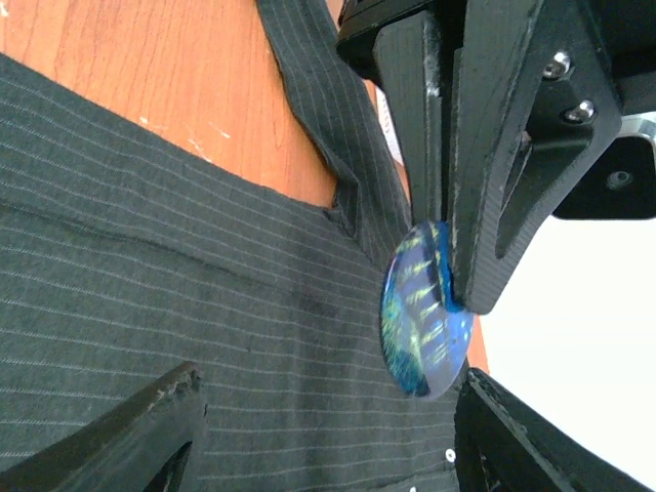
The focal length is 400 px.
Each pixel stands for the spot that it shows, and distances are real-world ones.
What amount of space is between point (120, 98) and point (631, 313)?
55.9 centimetres

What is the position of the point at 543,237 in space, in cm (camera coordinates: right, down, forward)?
(30.2, -0.9, 55.7)

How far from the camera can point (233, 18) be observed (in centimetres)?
35.4

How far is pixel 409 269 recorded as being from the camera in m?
0.09

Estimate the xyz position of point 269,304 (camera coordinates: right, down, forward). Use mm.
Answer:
(-41, 42, 279)

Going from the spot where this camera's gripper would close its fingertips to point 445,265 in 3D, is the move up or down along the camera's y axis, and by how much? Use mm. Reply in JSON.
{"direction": "up", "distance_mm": 27}

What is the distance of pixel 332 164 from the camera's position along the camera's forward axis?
1.241 feet

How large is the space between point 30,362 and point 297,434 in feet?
0.53

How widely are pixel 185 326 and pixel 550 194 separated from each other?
193 millimetres

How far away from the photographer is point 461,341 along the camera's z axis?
10.3cm

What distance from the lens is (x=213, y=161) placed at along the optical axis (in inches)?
11.22

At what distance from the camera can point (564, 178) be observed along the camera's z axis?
114 millimetres

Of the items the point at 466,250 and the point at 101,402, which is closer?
the point at 466,250

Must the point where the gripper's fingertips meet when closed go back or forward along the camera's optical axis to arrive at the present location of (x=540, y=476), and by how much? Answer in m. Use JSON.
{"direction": "back", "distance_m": 0.036}

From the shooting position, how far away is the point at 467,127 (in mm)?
96

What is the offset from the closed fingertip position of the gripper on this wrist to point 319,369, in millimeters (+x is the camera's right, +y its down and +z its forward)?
(-8, 60, 200)

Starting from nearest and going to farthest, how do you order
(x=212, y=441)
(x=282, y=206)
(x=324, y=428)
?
(x=212, y=441)
(x=324, y=428)
(x=282, y=206)

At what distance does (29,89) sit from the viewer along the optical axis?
0.668 feet

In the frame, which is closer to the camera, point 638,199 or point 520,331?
point 638,199

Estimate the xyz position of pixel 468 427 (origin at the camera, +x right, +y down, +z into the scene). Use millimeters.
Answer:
(31, 41, 88)

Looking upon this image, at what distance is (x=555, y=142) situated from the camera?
12.2 centimetres

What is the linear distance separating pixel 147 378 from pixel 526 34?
0.691 ft

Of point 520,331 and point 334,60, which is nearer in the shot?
point 334,60

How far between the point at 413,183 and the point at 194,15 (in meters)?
0.30

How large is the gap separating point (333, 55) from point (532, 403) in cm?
47.9

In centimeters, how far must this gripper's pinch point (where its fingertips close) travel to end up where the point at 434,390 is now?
2.4

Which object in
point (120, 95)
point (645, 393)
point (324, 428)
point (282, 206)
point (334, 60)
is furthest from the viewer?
point (645, 393)
